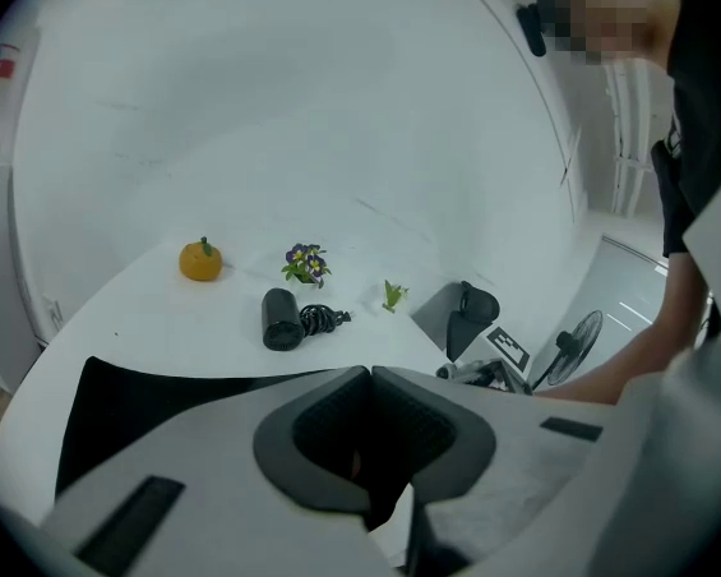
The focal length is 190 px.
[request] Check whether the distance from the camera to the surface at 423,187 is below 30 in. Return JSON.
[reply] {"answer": true}
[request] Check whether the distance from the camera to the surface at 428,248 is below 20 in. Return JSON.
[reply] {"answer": false}
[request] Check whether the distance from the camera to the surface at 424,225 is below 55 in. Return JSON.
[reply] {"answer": true}
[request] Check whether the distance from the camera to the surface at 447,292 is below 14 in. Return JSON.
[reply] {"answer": false}
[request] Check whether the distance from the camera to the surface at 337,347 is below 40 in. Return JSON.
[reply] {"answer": true}
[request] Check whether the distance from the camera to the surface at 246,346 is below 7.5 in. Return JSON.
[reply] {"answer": false}
